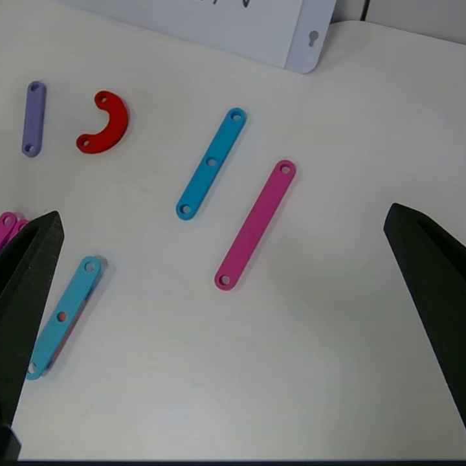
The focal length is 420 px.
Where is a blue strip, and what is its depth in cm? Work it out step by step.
Pixel: (230, 128)
Endpoints: (181, 218), (241, 109)
Apparent size = √((241 - 181)² + (218 - 109)²) = 124 px
Physical size ≈ 12.0 cm
Depth = focal length × physical size / apparent size = 420 × 12.0 / 124 = 40.6 cm
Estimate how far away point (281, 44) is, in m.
0.396
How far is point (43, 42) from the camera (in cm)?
47.9
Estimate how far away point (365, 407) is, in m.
0.318
